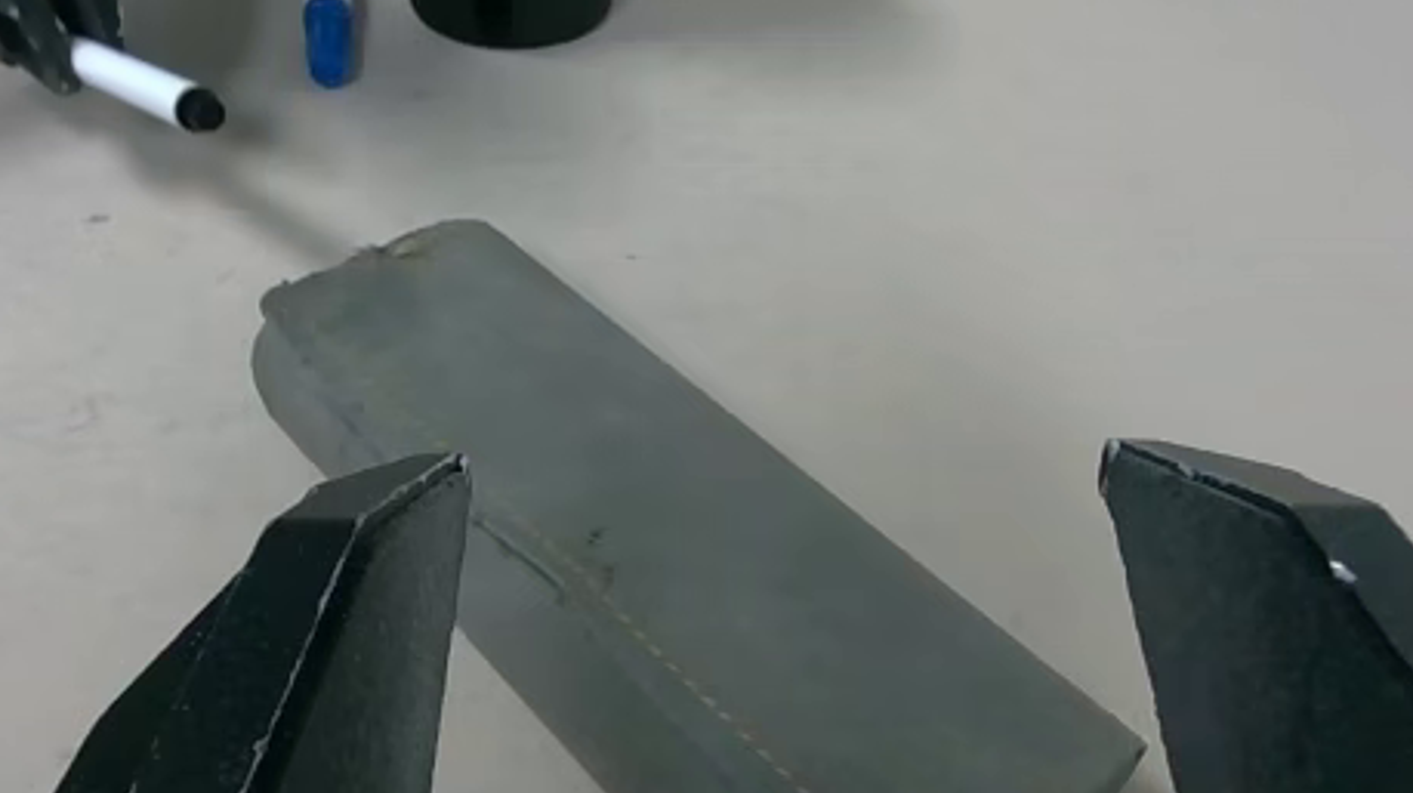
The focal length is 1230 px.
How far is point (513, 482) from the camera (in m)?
0.186
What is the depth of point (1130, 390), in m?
0.238
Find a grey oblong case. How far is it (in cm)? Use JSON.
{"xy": [695, 612], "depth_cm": 17.0}
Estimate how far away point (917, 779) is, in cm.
15.3
